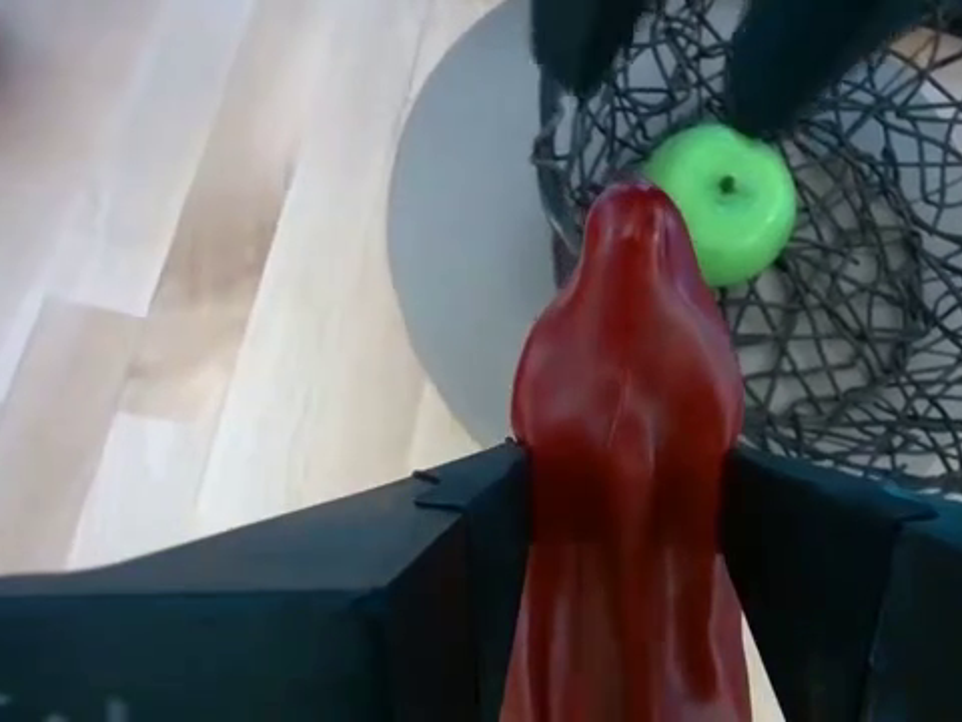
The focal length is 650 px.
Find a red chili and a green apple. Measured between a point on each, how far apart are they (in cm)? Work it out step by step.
Red chili: at (630, 382), depth ≈ 10.0 cm
Green apple: at (722, 177), depth ≈ 30.5 cm
Difference across the image ≈ 11.0 cm
Depth difference = 30.5 − 10.0 = 20.5 cm
Distance = √(difference across the image² + depth difference²) = √(11.0² + 20.5²) = 23.3 cm
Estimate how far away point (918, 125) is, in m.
0.430
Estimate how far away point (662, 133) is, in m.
0.383
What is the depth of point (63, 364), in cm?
31.1
